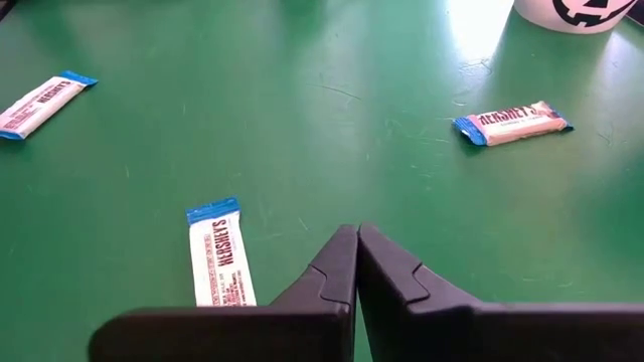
Query: What's the camera depth reading for the point at (423,38), in inches?
Result: 13.7
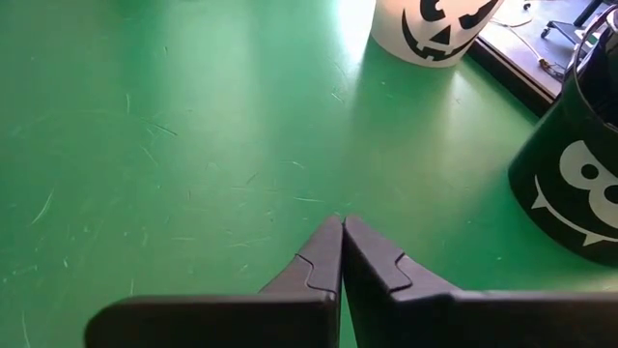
Query: What's the camera depth reading for the point at (380,31), in inches?
Result: 13.4
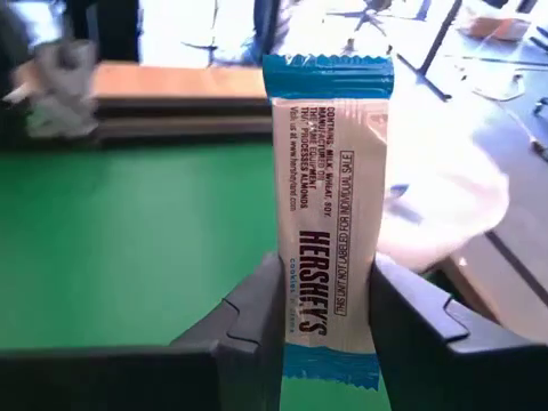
Query: What's the camera depth reading for the point at (469,260), in inches?
Result: 63.5
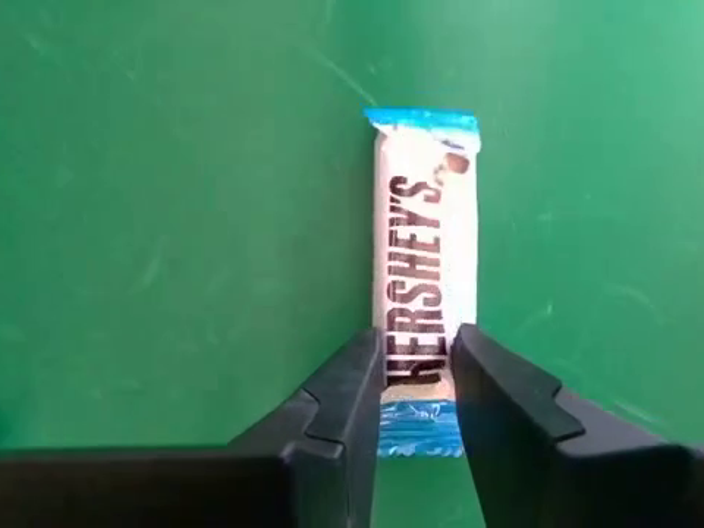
Query: What's the camera depth reading for the point at (269,297), in inches?
Result: 5.3
